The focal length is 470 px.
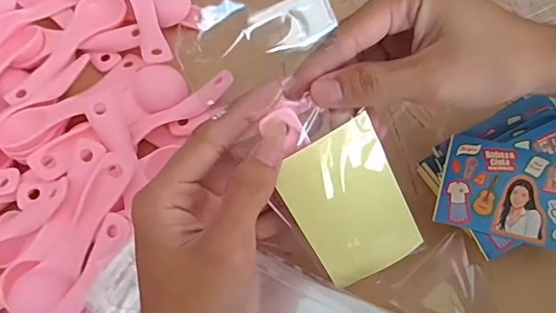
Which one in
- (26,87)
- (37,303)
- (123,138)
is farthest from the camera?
(26,87)

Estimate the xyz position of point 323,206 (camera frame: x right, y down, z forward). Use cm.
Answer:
(2.5, 2.7, 25.2)

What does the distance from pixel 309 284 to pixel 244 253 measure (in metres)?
0.066

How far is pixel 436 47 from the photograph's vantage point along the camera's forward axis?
0.222 m

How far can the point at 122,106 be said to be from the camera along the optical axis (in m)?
0.335

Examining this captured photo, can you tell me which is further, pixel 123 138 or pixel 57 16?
pixel 57 16

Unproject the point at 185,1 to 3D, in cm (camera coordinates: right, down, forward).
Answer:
(-6.9, -12.0, 39.9)

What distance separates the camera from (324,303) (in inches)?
10.18

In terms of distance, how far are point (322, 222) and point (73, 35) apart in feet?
0.847

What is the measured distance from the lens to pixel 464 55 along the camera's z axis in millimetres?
217

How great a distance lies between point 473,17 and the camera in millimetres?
222

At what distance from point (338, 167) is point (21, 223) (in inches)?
8.20

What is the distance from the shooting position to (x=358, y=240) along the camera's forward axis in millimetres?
260

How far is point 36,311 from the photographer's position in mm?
293

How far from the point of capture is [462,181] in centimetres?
27.8

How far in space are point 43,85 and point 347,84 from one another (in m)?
0.247

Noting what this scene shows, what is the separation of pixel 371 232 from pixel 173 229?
0.356ft

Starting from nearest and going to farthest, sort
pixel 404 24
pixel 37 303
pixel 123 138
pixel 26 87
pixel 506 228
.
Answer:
pixel 404 24, pixel 506 228, pixel 37 303, pixel 123 138, pixel 26 87

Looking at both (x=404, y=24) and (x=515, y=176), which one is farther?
(x=515, y=176)

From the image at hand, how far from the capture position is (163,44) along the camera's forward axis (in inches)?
14.28

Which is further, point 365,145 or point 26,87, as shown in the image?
point 26,87

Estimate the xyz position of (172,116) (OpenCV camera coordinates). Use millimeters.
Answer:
(-72, -26, 353)

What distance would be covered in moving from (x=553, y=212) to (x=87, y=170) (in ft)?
0.936
